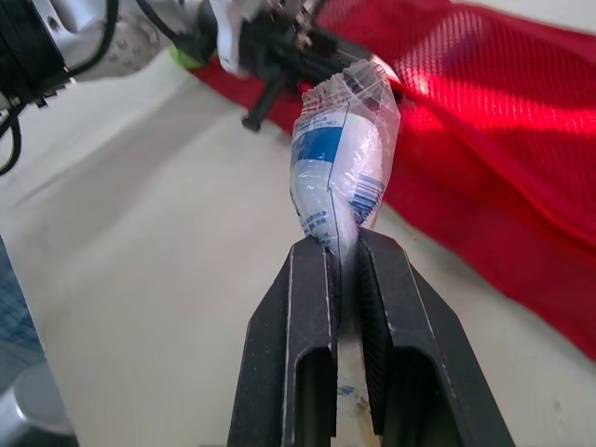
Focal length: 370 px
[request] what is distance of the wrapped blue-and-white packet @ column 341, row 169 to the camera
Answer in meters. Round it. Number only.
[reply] 0.09
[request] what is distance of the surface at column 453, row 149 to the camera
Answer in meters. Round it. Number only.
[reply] 0.20
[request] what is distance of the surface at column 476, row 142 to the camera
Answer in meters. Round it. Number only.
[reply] 0.19
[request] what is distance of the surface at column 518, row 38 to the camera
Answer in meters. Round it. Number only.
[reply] 0.23
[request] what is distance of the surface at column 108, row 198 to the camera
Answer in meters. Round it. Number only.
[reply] 0.28
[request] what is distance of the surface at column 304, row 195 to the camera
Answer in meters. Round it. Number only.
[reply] 0.09
